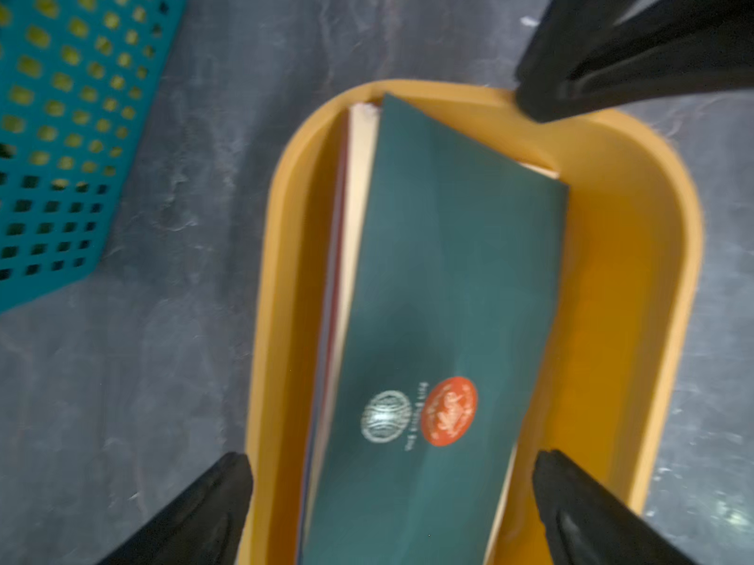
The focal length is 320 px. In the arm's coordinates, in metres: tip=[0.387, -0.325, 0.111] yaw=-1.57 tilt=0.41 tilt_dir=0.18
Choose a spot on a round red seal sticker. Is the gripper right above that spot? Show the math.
Round red seal sticker: pixel (449, 412)
Going straight down, the gripper lands at: (396, 415)
Offset right in the image: about 0.022 m
Offset up in the image: about -0.003 m
Image right, in the arm's axes = (cos(yaw), sin(yaw)) = (cos(-1.57), sin(-1.57)) = (0.001, -1.000)
Image up, in the arm's axes = (-sin(yaw), cos(yaw)) = (1.000, 0.001)
Move = offset right * image right + offset up * image up = 0.022 * (0.001, -1.000) + (-0.003) * (1.000, 0.001) = (-0.003, -0.022) m
Goal = tip + move = (0.387, -0.325) + (-0.003, -0.022) = (0.384, -0.347) m
Length of the move = sqrt((-0.003)^2 + (-0.022)^2) = 0.022 m
Lined up (within 0.02 m)? 0.022 >= 0.02, so no
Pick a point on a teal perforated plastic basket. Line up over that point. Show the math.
Teal perforated plastic basket: pixel (24, 146)
Going straight down, the gripper lands at: (396, 415)
Offset right in the image: about -0.155 m
Offset up in the image: about 0.102 m
Image right, in the arm's axes = (cos(yaw), sin(yaw)) = (cos(-1.57), sin(-1.57)) = (0.001, -1.000)
Image up, in the arm's axes = (-sin(yaw), cos(yaw)) = (1.000, 0.001)
Move = offset right * image right + offset up * image up = -0.155 * (0.001, -1.000) + 0.102 * (1.000, 0.001) = (0.102, 0.155) m
Goal = tip + move = (0.387, -0.325) + (0.102, 0.155) = (0.489, -0.170) m
Length of the move = sqrt(0.102^2 + 0.155^2) = 0.186 m
Lined up to begin with (within 0.02 m)? 0.186 >= 0.02, so no
